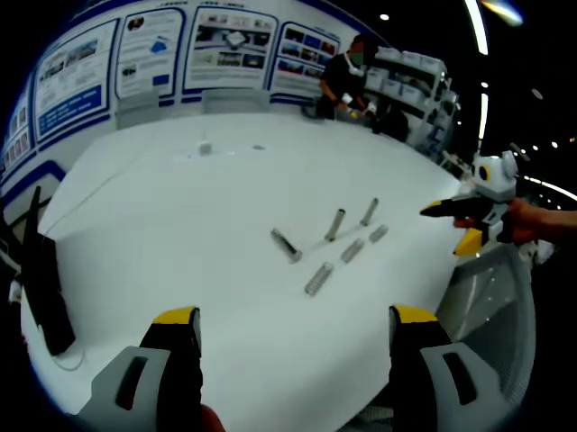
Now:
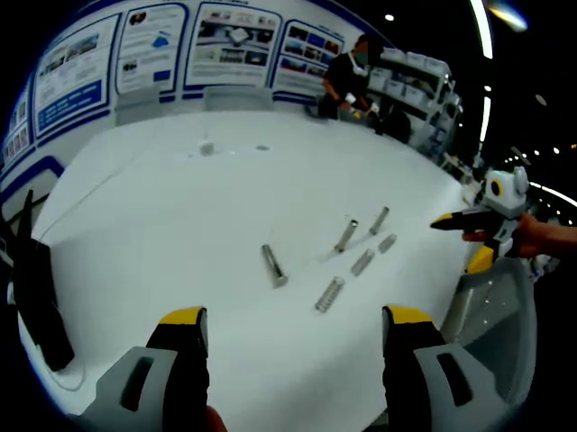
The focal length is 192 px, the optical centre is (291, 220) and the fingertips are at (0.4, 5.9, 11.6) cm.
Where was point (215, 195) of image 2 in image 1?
[214, 191]
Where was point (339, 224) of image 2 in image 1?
[330, 216]
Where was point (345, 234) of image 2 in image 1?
[334, 223]
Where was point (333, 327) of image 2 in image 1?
[322, 311]
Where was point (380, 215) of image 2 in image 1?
[370, 207]
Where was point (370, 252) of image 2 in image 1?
[360, 241]
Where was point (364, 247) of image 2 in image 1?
[354, 237]
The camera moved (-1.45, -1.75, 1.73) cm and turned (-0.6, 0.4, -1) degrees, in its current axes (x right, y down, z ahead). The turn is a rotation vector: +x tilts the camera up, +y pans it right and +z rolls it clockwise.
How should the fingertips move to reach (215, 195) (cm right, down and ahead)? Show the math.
Same point in image 1: (214, 191)
Lens distortion: small
Corrected for the turn = (214, 191) rotated by (0.6, -0.4, 1) degrees = (213, 187)
Disparity in y = 187 - 195 = -8 px, too small to triangulate
Estimated depth: about 32.3 cm
Right of the camera: about -13.6 cm
Down from the camera: about -4.5 cm
Offset = (right, down, depth) - fingertips = (-13.6, -4.5, 32.3) - (0.4, 5.9, 11.6) = (-14.0, -10.4, 20.7) cm
Is that point where the fingertips would close? no
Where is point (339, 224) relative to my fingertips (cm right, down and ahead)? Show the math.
Same point in image 1: (330, 216)
Lens distortion: small
Corrected for the turn = (330, 216) rotated by (0.6, -0.4, 1) degrees = (329, 215)
Disparity in x = 329 - 339 = -10 px
Pixels from centre = 329 - 291 = 38 px
Depth = (focal length * move right - pixels from centre * move ahead) / disparity = (192 * (-1.45) - 38 * 1.73) / (-10) = (-278.4 - 65.74) / (-10) = -344.14 / (-10) = 34.4 cm
Right of the camera: about 8.8 cm
Down from the camera: about 0.7 cm
Offset = (right, down, depth) - fingertips = (8.8, 0.7, 34.4) - (0.4, 5.9, 11.6) = (8.4, -5.2, 22.8) cm
Is that point where the fingertips would close? no
